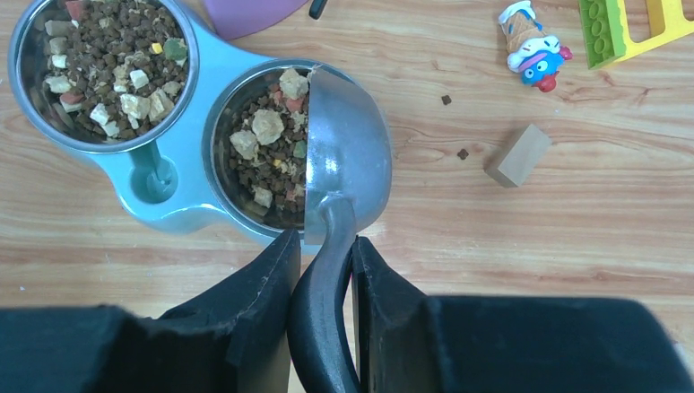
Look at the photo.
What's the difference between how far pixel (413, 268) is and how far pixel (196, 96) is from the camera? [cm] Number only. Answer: 6
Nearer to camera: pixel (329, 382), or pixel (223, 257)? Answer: pixel (329, 382)
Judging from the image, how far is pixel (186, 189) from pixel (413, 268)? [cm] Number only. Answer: 20
